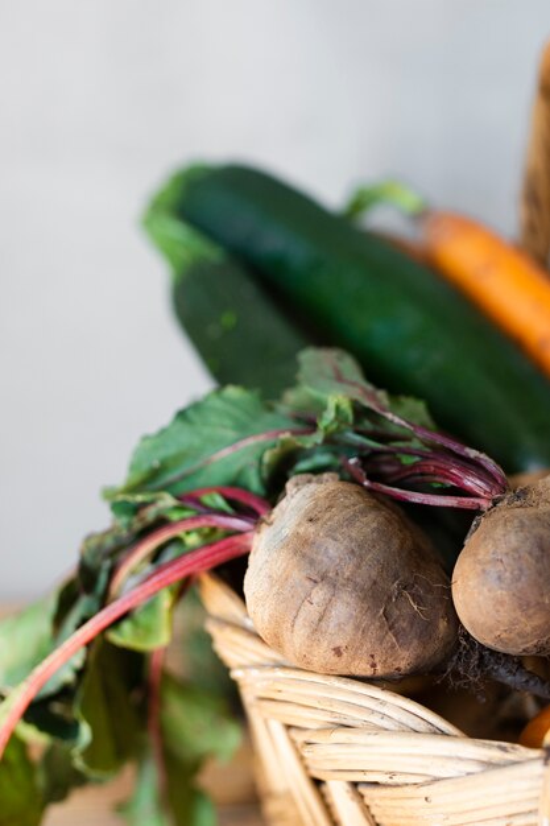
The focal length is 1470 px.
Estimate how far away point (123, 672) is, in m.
0.590
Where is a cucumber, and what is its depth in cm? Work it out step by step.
Position in the image: (223, 305)
Opposite edges: (152, 202), (281, 389)
Size in the image = √((281 − 152)² + (389 − 202)²) = 227 px
Real size ≈ 10.4 cm
Distance = focal length × real size ÷ size in the image = 1470 × 10.4 ÷ 227 = 67.3 cm
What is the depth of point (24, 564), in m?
0.816
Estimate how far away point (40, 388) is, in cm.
83.4
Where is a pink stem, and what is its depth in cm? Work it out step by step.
Position in the image: (425, 432)
Opposite edges: (333, 370), (507, 482)
Size in the image = √((507 − 333)² + (482 − 370)²) = 207 px
Real size ≈ 6.7 cm
Distance = focal length × real size ÷ size in the image = 1470 × 6.7 ÷ 207 = 47.6 cm
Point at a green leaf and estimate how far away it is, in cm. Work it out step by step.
Position in the image: (209, 445)
Opposite edges: (110, 494), (284, 414)
Size in the image = √((284 − 110)² + (494 − 414)²) = 192 px
Real size ≈ 6.8 cm
Distance = focal length × real size ÷ size in the image = 1470 × 6.8 ÷ 192 = 52.1 cm
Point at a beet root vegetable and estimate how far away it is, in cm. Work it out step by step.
Position in the image: (347, 583)
Opposite edges: (265, 517), (442, 660)
Size in the image = √((442 − 265)² + (660 − 517)²) = 228 px
Real size ≈ 7.0 cm
Distance = focal length × real size ÷ size in the image = 1470 × 7.0 ÷ 228 = 45.1 cm
